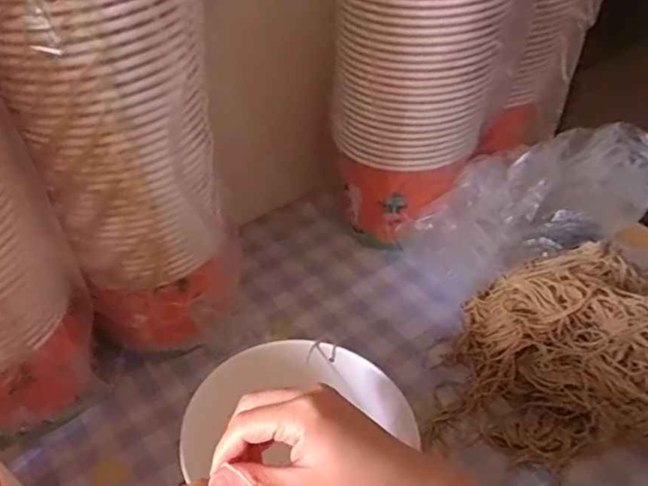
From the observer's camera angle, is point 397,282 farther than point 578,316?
Yes

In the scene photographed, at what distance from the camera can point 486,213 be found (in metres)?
0.660

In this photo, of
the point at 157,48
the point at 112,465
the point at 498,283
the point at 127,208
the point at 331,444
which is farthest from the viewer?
the point at 498,283

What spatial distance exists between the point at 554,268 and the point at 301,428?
16.94 inches

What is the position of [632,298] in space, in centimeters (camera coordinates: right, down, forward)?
(29.1, 5.8, 54.9)

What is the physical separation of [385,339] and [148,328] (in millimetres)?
267

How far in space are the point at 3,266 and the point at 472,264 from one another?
48.1cm

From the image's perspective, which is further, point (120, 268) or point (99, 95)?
point (120, 268)

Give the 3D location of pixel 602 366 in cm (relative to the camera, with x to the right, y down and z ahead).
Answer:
(25.6, 11.9, 52.2)

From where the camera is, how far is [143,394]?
1.727 ft

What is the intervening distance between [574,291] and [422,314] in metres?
0.156

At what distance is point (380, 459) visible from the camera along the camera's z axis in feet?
0.896

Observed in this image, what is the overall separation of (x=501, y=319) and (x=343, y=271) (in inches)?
7.90

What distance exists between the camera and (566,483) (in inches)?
18.93

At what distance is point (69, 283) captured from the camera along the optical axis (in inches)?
16.70

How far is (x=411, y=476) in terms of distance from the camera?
27.8 centimetres

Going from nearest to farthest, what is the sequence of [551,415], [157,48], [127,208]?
[157,48]
[127,208]
[551,415]

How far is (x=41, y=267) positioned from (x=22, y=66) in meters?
0.159

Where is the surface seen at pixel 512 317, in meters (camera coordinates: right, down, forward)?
(0.187, 0.079, 0.560)

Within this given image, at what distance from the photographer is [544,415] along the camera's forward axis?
520mm

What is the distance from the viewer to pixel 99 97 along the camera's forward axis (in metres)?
0.343

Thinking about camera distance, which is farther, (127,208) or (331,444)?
(127,208)

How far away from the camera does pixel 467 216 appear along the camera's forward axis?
1.977 ft
